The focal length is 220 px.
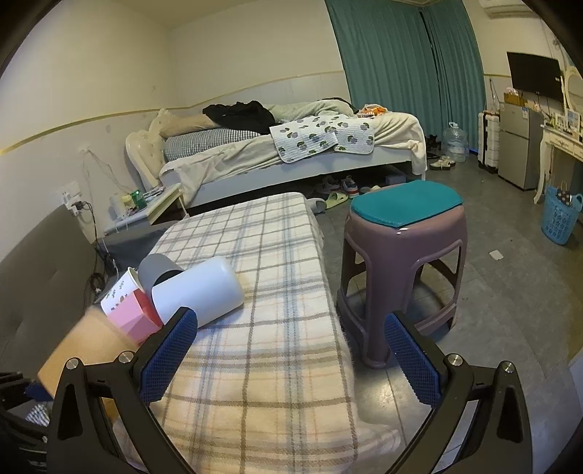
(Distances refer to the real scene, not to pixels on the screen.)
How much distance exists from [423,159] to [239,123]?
4.528ft

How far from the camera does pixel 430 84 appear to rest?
7.260ft

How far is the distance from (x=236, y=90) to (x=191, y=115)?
2.192 ft

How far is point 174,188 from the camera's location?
1.30 m

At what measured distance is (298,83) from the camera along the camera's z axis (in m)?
2.30

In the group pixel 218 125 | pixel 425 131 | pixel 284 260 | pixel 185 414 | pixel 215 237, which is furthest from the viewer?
pixel 425 131

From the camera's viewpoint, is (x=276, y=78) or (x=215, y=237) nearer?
(x=215, y=237)

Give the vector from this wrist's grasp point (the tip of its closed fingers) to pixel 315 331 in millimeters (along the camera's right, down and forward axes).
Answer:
(24, 55, 96)

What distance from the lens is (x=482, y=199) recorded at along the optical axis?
125.9cm

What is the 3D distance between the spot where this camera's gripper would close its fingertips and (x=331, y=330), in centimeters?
11.4

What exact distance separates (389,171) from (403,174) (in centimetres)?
13.7

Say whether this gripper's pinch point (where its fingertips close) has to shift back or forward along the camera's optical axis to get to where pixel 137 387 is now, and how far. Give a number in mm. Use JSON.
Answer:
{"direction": "back", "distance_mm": 79}

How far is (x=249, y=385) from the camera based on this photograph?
0.18m

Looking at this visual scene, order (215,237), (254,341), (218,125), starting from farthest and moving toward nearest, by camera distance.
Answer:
1. (218,125)
2. (215,237)
3. (254,341)

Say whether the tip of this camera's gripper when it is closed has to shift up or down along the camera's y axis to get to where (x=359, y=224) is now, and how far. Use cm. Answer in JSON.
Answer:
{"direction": "up", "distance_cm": 8.2}

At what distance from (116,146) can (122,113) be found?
33.5 centimetres

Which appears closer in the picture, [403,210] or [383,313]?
[403,210]

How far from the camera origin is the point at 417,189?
21.27 inches

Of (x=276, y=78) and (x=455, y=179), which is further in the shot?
(x=276, y=78)

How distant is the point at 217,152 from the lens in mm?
1403

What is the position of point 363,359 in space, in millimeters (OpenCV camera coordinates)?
(233, 371, 635)

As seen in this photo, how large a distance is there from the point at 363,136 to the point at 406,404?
1458 mm

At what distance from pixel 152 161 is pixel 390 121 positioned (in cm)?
176.2

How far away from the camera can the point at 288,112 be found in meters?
1.77

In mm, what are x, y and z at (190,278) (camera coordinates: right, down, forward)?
(-117, 38, 239)

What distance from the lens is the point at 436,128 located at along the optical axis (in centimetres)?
260.3

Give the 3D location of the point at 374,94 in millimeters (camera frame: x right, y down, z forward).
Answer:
(1114, -2033, 2387)
